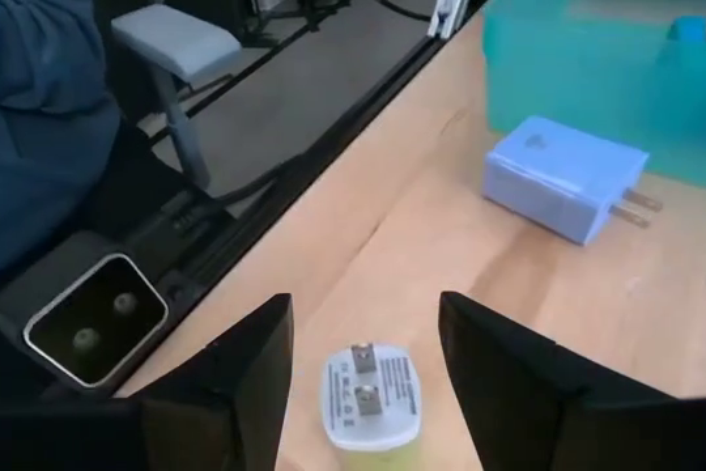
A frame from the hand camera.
Looking down the gripper's axis, how far ahead of the tips is the pale blue plug block at pixel [568, 177]? Answer: roughly 0.090 m
How far is the pale blue plug block at pixel [568, 177] from the tool's pointing line, up or down, in the wrist camera image? Answer: 0.014 m up
What depth does the camera see the small green-and-white plug block at pixel [368, 402] at? Answer: roughly 0.125 m
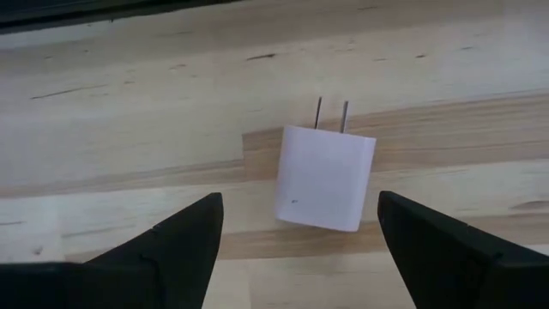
Looking down the gripper's axis, how far ahead of the tips is the white plug charger? Answer: roughly 0.018 m
